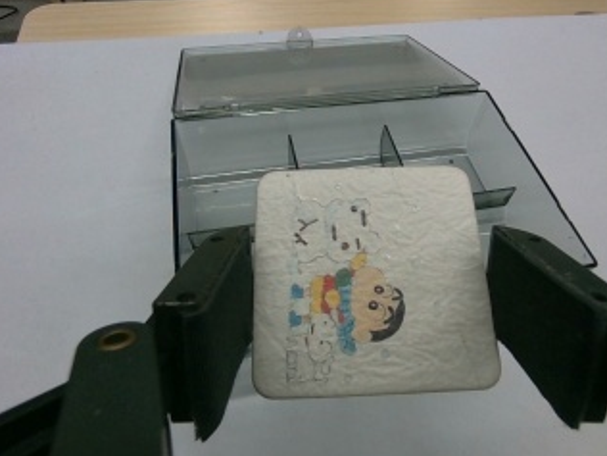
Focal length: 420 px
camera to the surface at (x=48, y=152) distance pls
10.5 inches
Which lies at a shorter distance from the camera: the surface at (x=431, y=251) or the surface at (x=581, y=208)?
the surface at (x=431, y=251)
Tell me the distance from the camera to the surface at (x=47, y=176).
10.1 inches
